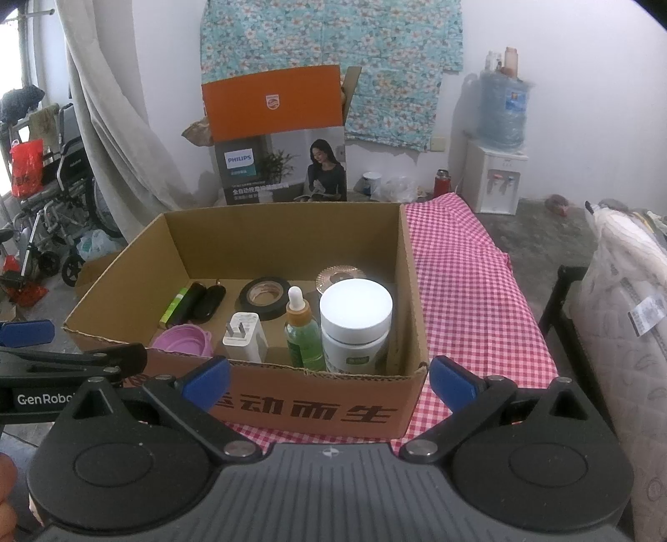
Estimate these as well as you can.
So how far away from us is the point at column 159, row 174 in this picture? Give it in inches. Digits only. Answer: 42.3
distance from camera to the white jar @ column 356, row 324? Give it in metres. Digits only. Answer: 0.197
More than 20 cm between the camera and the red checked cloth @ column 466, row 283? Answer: Yes.
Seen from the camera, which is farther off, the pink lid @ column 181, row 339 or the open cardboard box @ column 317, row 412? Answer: pink lid
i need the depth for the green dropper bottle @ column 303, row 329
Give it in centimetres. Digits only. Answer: 25.5
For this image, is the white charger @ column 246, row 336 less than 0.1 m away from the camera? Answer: No.
